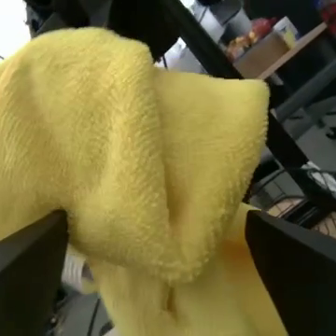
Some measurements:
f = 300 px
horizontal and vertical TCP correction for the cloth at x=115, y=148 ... Left by 2 centimetres and up by 3 centimetres.
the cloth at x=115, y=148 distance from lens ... 10 centimetres.
